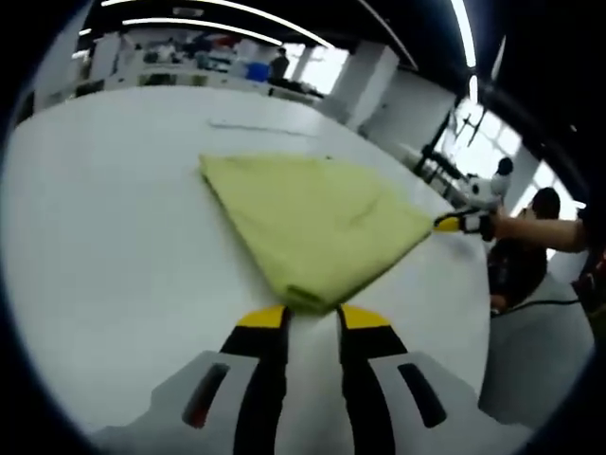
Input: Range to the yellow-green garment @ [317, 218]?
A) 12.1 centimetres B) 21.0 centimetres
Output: B) 21.0 centimetres
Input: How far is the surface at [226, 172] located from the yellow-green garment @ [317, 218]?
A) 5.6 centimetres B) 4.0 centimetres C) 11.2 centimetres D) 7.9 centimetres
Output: C) 11.2 centimetres
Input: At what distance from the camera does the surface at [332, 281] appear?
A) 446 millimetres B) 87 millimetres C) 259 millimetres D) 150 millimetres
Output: D) 150 millimetres
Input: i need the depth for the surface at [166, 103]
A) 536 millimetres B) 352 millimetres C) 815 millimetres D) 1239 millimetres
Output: B) 352 millimetres
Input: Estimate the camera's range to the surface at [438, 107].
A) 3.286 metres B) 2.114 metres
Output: A) 3.286 metres
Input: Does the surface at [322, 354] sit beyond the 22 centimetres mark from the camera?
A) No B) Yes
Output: A) No
